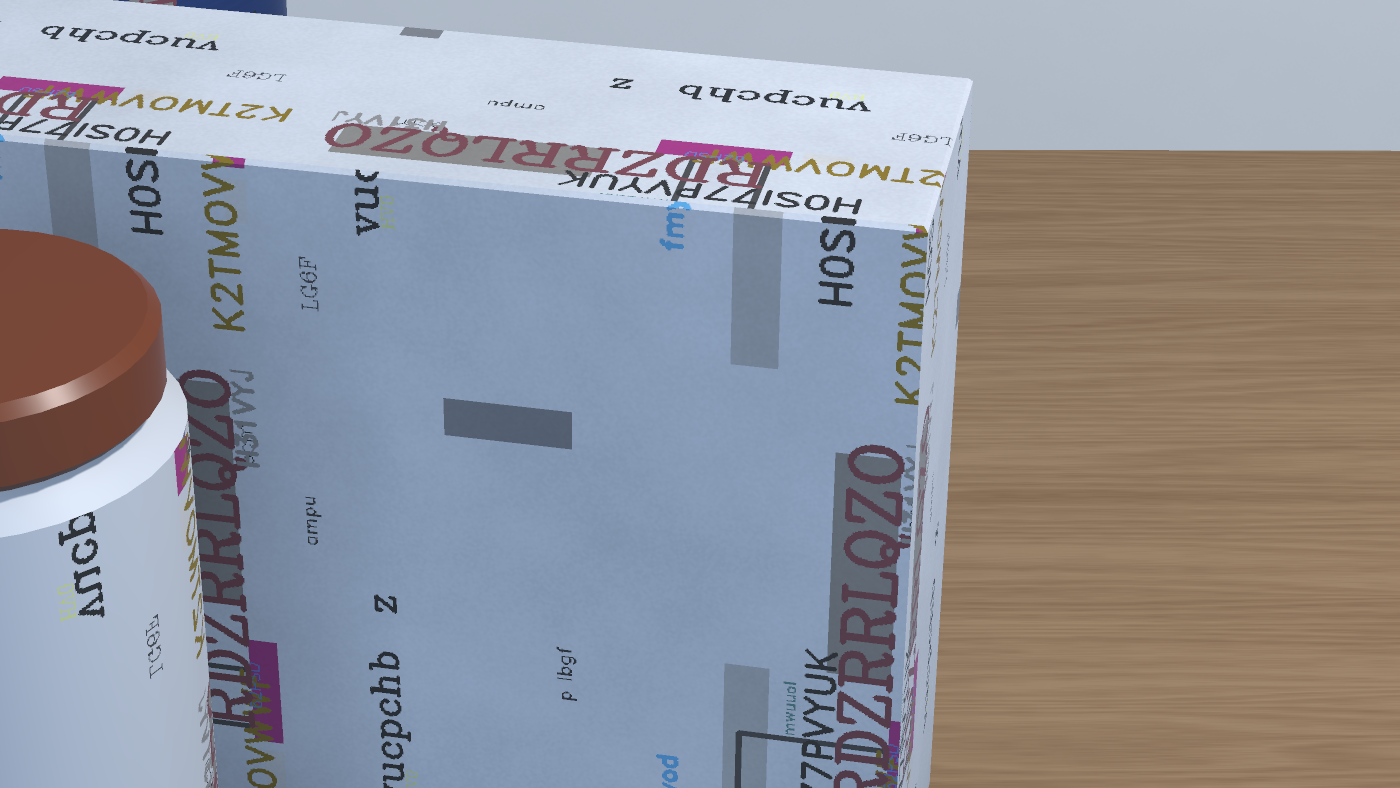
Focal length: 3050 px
For point x=1136, y=555 and point x=799, y=79, which is farther from the camera?
point x=1136, y=555

delta depth point x=1122, y=58 vs point x=95, y=775?
roughly 532 millimetres

Depth reading at point x=444, y=599?
roughly 541 millimetres

How far does the camera sit from point x=883, y=769?
roughly 541 millimetres

